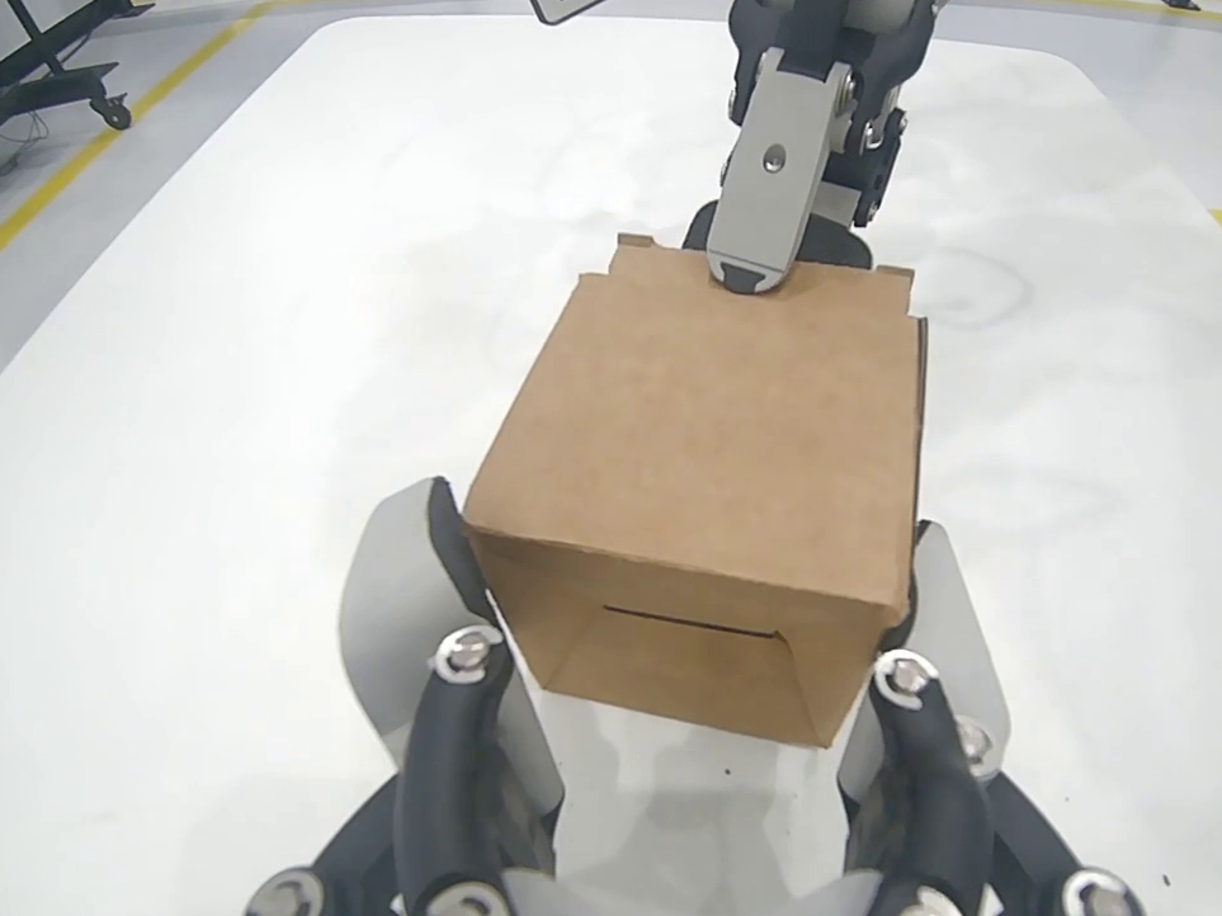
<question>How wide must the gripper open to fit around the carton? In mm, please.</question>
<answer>81mm</answer>
